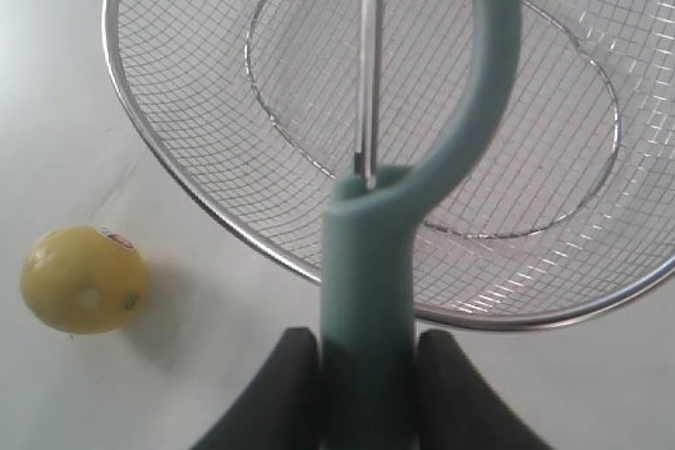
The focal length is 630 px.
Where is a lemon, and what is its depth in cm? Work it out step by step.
Position in the image: (85, 280)
Edge pixels: (68, 332), (101, 232)
Span in the image = sqrt((101 - 68)^2 + (332 - 232)^2) = 105 px
Real span ≈ 5.3 cm
Distance from the camera = focal length * real span / span in the image = 630 * 5.3 / 105 = 31.8 cm
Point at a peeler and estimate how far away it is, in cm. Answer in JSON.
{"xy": [368, 275], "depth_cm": 11.0}
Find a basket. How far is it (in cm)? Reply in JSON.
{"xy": [528, 322], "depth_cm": 22.4}
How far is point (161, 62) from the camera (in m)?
0.34
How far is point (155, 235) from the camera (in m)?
0.36
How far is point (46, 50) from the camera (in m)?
0.41
